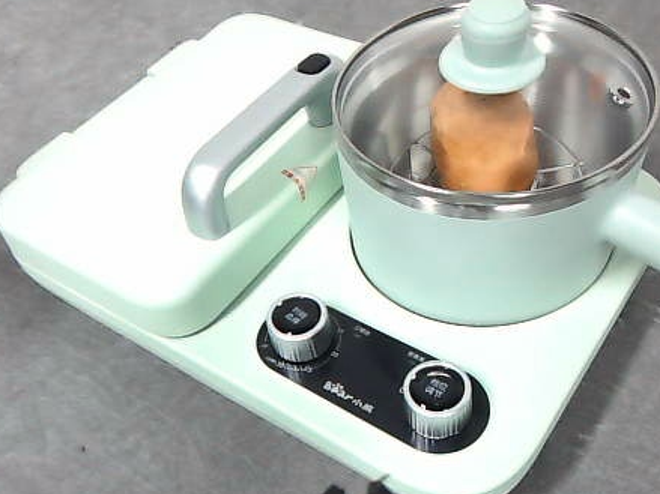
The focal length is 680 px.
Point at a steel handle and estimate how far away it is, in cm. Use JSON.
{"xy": [244, 143], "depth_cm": 36.3}
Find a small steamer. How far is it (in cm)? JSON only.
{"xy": [492, 242], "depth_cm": 31.1}
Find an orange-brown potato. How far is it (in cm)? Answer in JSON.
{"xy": [483, 137], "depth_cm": 33.1}
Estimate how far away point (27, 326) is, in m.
0.47
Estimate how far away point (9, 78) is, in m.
0.66
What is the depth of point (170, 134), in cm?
43.4
